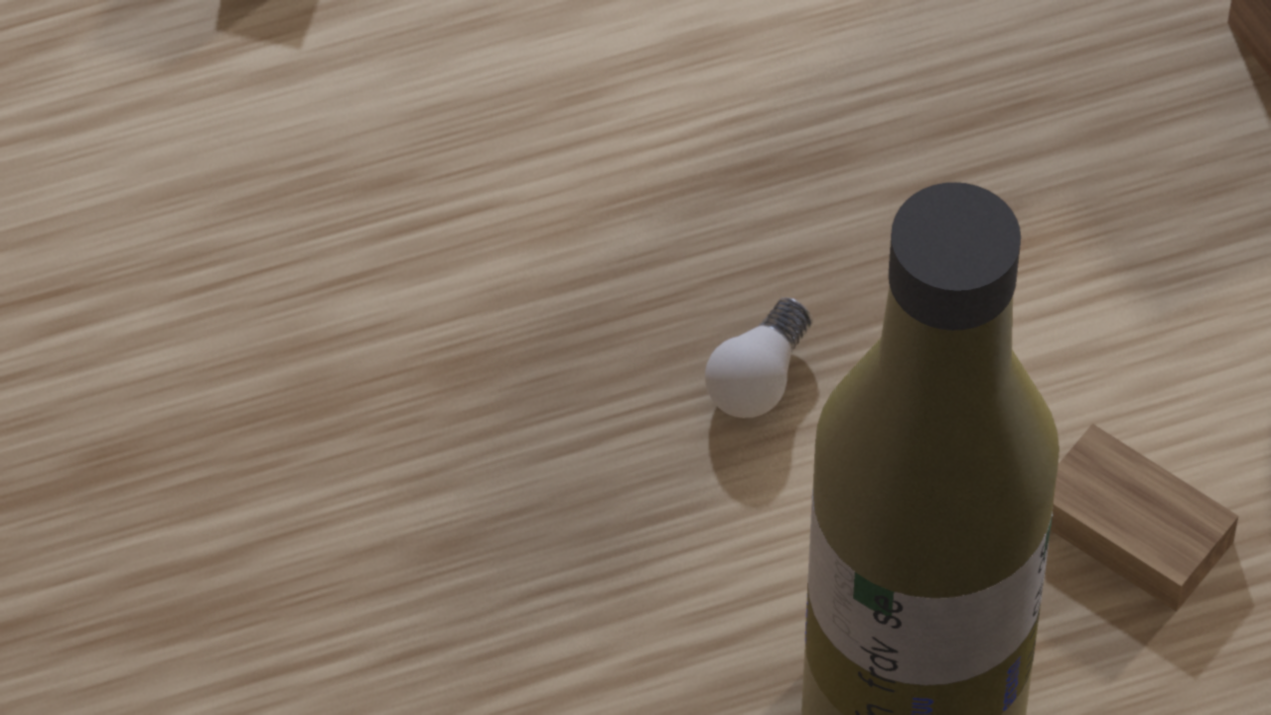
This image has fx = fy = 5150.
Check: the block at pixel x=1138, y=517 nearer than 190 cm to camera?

Yep.

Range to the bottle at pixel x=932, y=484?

124 cm.

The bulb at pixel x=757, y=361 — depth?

141 cm.

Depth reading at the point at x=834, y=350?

144 cm.

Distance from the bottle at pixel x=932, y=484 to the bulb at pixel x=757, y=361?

19 cm.

